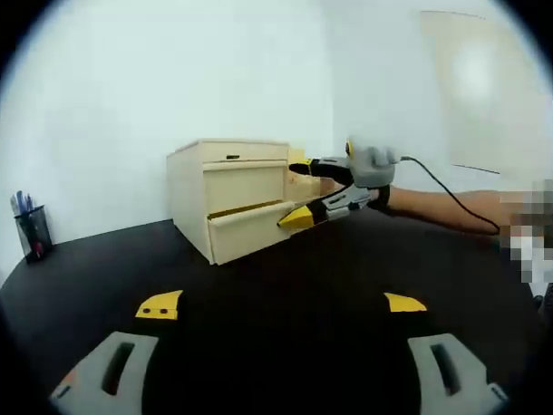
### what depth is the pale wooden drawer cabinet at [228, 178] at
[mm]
Around 217 mm

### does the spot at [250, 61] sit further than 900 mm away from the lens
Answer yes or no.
No

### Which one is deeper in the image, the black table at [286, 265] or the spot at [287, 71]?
The spot at [287, 71]

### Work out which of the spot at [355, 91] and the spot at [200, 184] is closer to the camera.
The spot at [200, 184]

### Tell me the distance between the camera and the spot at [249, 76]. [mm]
Around 484 mm

